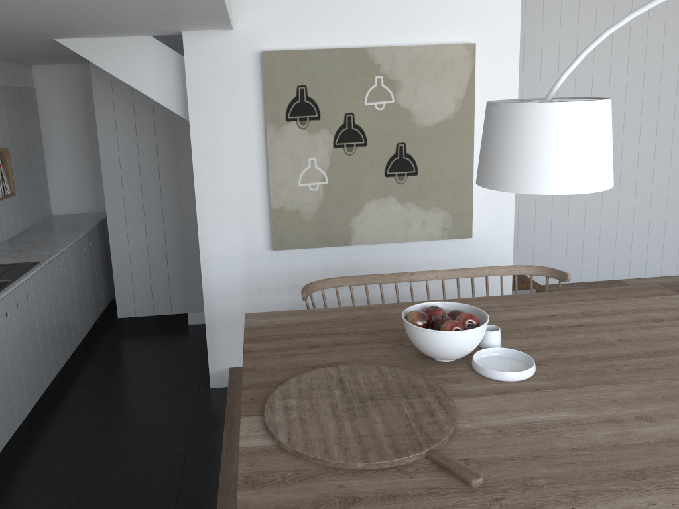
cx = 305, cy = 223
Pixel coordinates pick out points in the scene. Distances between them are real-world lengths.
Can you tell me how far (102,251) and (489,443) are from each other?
4.32 meters

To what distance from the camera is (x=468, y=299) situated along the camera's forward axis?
281 cm

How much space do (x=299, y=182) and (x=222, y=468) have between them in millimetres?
1693

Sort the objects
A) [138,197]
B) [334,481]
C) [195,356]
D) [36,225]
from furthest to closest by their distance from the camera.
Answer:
[36,225], [138,197], [195,356], [334,481]

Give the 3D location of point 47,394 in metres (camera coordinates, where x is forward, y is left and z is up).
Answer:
(3.78, 1.67, -1.11)

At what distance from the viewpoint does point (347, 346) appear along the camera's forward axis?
7.64 feet

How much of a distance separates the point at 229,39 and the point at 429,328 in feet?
7.16

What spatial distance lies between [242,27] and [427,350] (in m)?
2.29

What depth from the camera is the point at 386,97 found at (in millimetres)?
3584

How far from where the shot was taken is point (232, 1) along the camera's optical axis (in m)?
3.45

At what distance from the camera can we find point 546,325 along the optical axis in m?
2.46

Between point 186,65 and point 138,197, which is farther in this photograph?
point 138,197

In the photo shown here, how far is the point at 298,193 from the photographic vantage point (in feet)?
12.0

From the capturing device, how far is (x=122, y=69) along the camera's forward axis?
3.63m

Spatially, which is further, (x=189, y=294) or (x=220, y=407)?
(x=189, y=294)

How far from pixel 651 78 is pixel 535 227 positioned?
158cm

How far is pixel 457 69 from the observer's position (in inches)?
141

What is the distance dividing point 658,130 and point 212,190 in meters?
3.97

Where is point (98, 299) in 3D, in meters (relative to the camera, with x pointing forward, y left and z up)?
(5.05, 1.78, -0.66)

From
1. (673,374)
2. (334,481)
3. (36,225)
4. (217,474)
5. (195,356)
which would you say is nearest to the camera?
(334,481)

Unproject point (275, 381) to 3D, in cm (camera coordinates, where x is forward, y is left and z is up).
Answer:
(207, 10, -56)

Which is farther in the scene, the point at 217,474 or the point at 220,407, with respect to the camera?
the point at 220,407

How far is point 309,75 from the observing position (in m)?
3.52
